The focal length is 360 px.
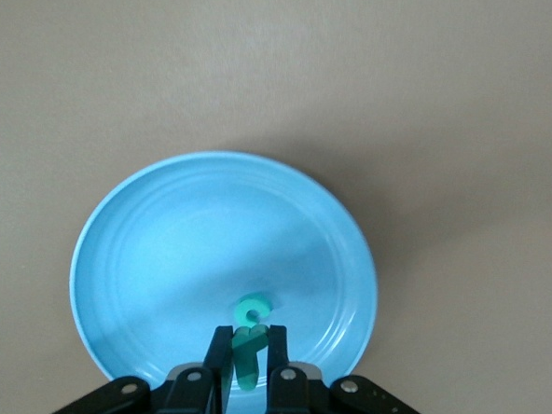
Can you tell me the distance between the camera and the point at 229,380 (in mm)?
147

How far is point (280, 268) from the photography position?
24.7 centimetres

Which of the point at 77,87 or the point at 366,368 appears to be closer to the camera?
the point at 77,87

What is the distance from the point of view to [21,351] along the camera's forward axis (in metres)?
0.27

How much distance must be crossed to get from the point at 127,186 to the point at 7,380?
0.20 m

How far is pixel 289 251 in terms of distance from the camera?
0.799ft

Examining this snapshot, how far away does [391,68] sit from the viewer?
222mm

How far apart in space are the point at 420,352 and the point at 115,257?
0.23m

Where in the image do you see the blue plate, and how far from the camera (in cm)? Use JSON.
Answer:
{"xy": [177, 244], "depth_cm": 24.3}

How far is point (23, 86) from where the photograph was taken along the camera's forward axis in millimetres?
222

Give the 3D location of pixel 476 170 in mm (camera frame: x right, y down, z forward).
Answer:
(132, -24, 238)

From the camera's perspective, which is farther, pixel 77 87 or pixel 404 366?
pixel 404 366

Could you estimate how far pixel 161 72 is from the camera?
0.22 m

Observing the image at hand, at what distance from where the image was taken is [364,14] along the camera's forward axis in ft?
0.71

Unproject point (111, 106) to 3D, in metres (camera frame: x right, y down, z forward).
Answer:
(-0.104, -0.063, 0.226)

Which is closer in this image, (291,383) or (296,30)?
(291,383)

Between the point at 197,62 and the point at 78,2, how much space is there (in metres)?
0.08

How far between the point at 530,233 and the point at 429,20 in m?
0.16
